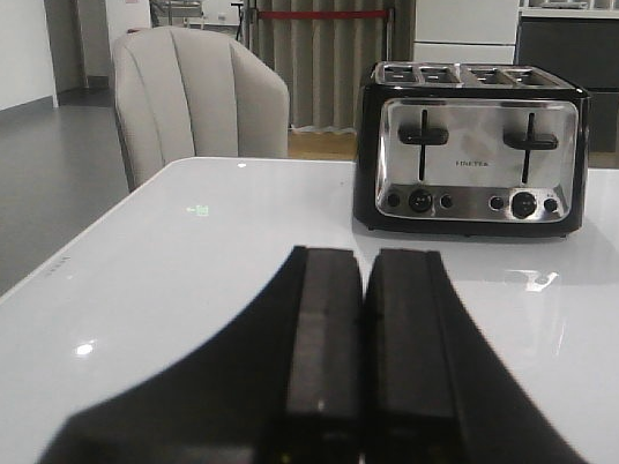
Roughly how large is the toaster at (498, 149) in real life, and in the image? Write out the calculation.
Actual size ≈ 25.3 cm
Edge pixels: (358, 143), (586, 154)
Size in the image = √((586 - 358)² + (154 - 143)²) = 228 px
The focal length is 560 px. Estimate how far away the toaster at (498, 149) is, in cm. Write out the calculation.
Depth = focal length × actual size / size in the image = 560 × 25.3 / 228 = 62.1 cm
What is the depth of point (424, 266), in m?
0.108
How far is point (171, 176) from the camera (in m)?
0.847
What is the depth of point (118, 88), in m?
1.381
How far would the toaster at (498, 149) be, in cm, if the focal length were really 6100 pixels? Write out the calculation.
Depth = focal length × actual size / size in the image = 6100 × 25.3 / 228 = 676.9 cm
